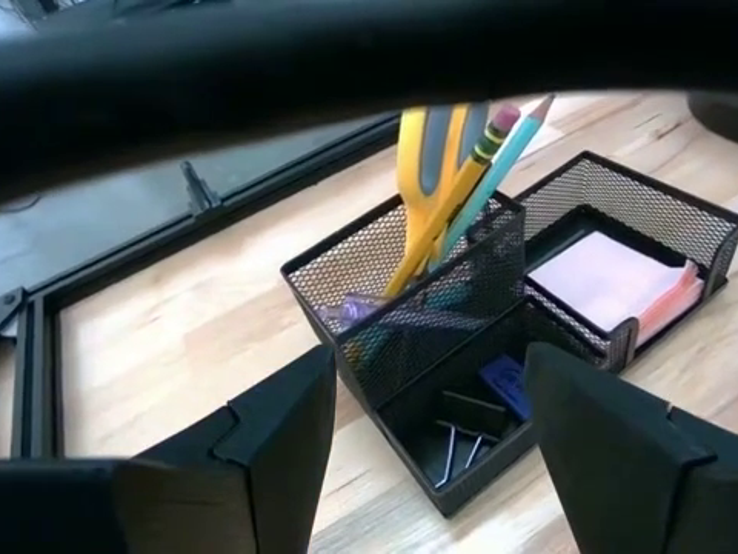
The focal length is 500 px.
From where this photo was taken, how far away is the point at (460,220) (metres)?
approx. 0.21 m

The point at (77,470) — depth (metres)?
approx. 0.04 m

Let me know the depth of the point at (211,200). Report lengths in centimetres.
approx. 42 cm

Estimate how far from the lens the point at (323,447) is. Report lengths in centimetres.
approx. 9 cm

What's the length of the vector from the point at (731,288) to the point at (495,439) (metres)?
approx. 0.17 m

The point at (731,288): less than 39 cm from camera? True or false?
true

